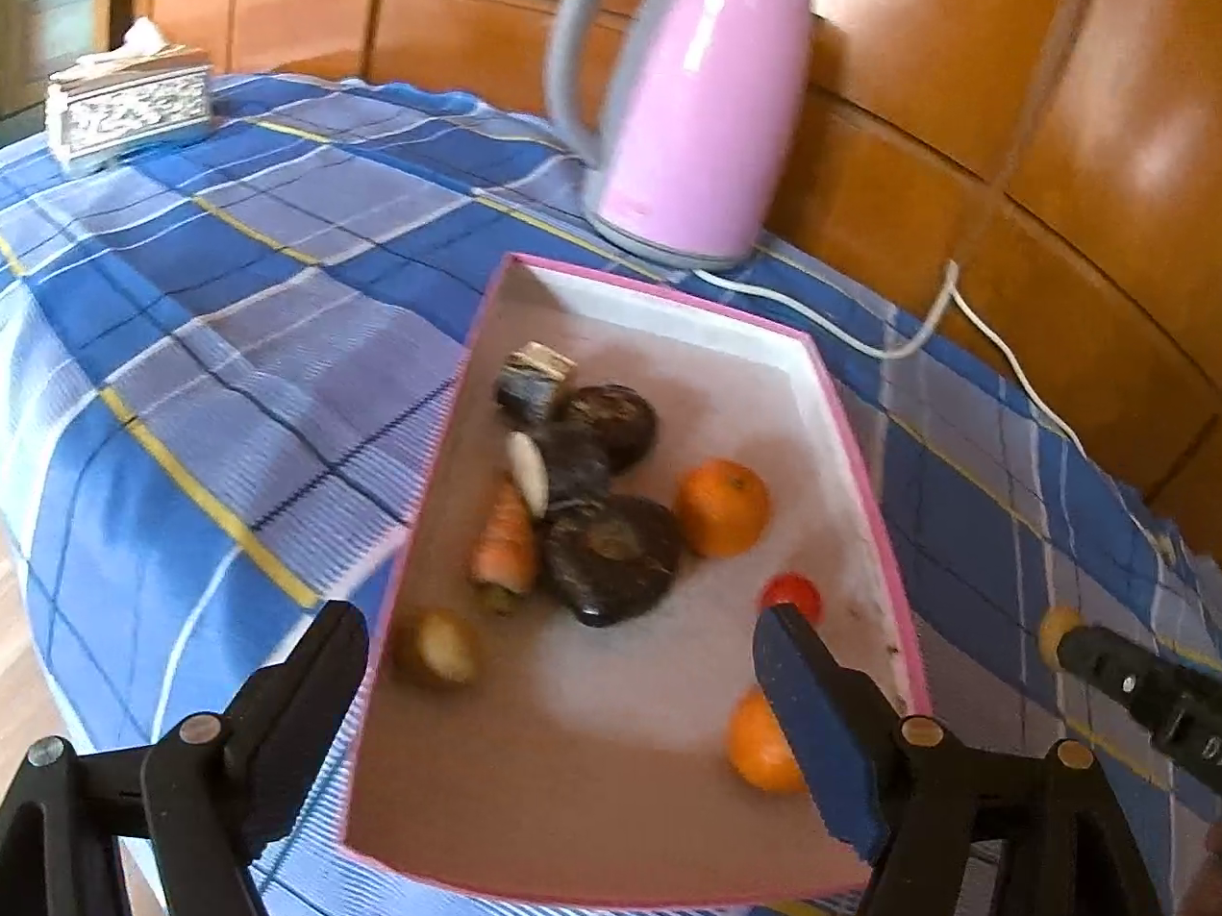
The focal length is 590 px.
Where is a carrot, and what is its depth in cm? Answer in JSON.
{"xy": [509, 544], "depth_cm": 19.3}
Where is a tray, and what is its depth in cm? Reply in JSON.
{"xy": [628, 754], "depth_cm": 16.8}
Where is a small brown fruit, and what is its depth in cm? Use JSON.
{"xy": [437, 649], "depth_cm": 15.7}
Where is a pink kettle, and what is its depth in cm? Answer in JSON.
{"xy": [688, 103], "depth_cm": 33.7}
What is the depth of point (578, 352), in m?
0.309
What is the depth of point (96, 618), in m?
0.190
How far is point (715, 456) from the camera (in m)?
0.276
